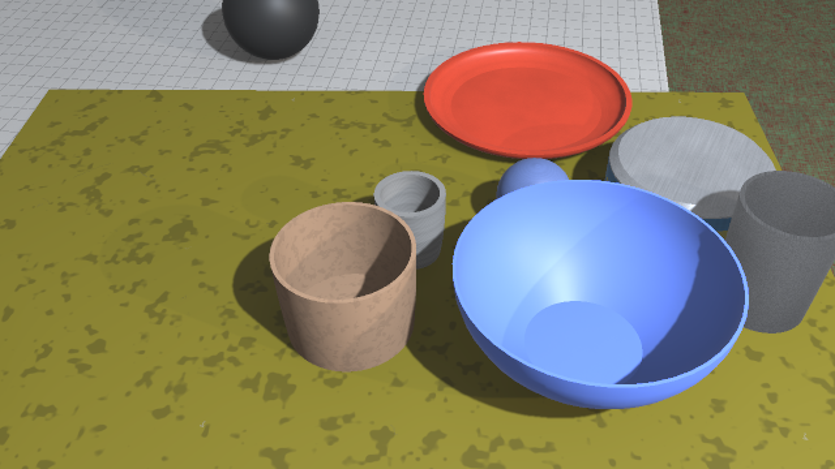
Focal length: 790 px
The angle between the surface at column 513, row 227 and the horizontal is 66 degrees.
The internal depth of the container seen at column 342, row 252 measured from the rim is 4.4 centimetres.
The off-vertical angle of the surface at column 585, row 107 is 90 degrees.
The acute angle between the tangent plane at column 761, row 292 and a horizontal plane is 88 degrees.
